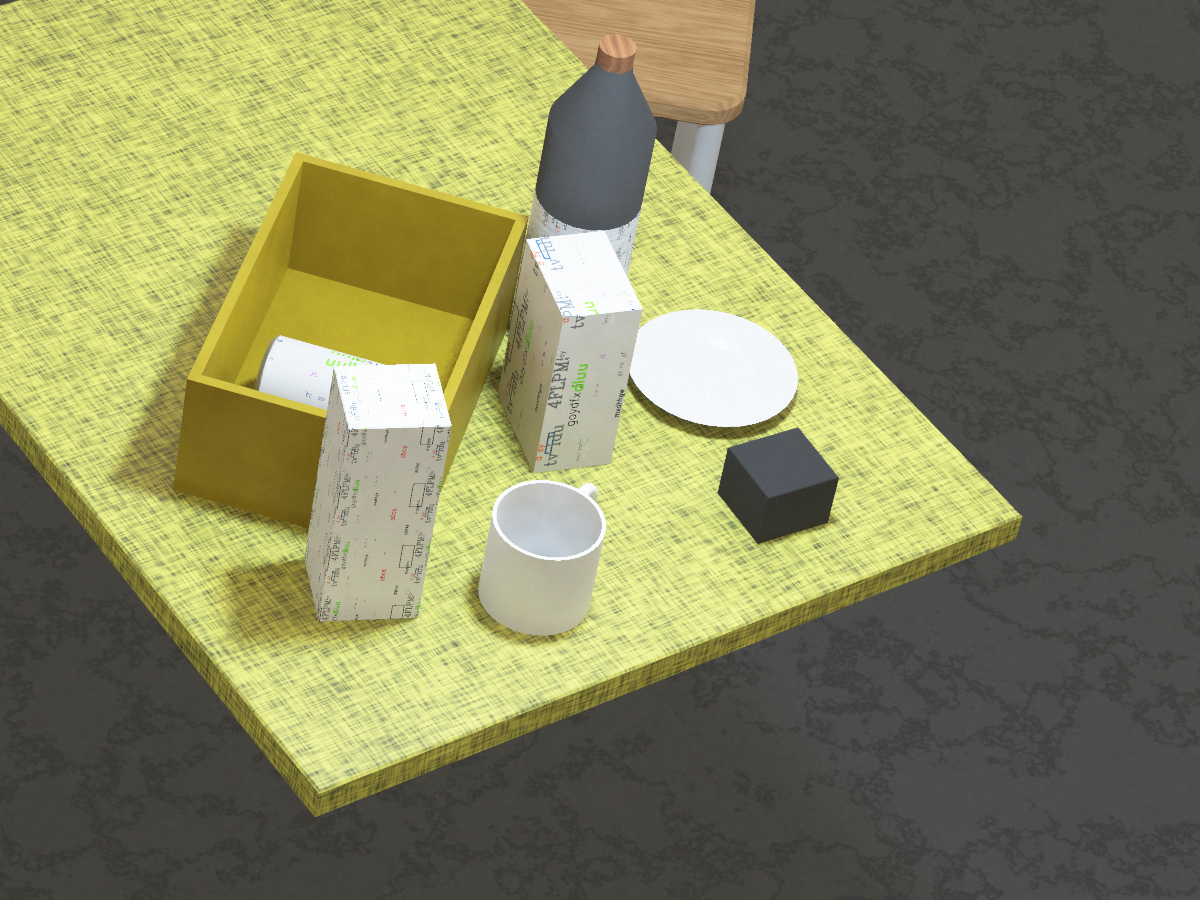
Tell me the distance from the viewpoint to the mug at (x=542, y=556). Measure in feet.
12.3 feet

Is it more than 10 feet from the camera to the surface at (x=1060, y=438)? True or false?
True

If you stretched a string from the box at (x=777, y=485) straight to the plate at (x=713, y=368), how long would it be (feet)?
0.6 feet

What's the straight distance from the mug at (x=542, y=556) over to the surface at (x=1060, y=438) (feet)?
5.8 feet

